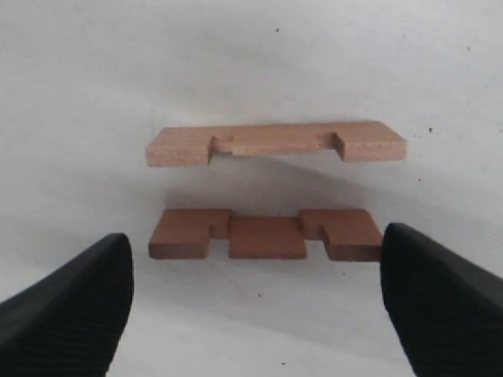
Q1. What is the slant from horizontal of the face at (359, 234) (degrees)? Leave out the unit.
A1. 89

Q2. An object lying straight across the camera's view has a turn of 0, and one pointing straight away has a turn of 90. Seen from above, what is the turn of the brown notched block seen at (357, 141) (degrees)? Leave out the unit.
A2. 1

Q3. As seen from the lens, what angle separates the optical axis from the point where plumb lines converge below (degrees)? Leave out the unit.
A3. 23

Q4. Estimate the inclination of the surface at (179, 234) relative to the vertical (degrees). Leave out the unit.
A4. 0

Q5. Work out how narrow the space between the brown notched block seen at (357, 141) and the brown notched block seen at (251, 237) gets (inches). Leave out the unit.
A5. 1.2

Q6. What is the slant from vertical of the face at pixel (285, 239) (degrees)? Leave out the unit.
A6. 3

